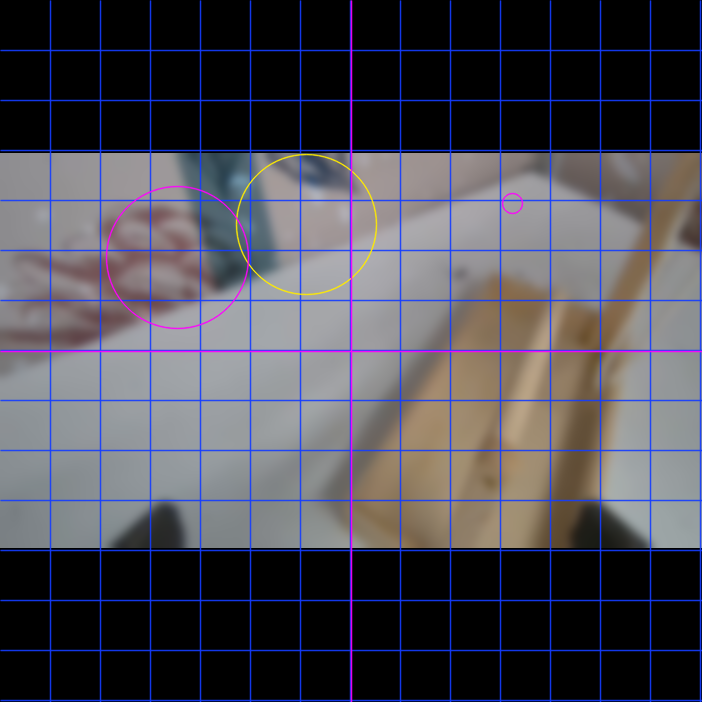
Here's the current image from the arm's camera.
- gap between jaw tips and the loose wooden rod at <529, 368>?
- about 152 mm
